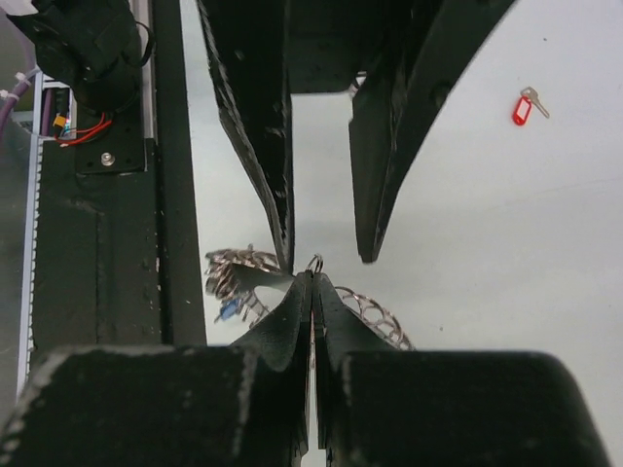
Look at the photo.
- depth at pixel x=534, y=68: 54.6 centimeters
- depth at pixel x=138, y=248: 39.3 centimeters
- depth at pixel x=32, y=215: 38.8 centimeters
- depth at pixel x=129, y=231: 39.7 centimeters
